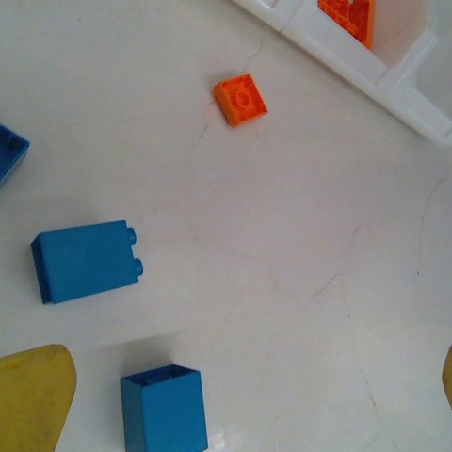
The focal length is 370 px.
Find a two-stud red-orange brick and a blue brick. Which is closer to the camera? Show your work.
Two-stud red-orange brick: pixel (242, 104), depth ≈ 26.9 cm
Blue brick: pixel (162, 399), depth ≈ 17.5 cm
Comparison: 17.5 < 26.9
Closer: blue brick
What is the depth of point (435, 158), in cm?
44.7
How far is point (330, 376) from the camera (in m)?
0.283
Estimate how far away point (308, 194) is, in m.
0.304
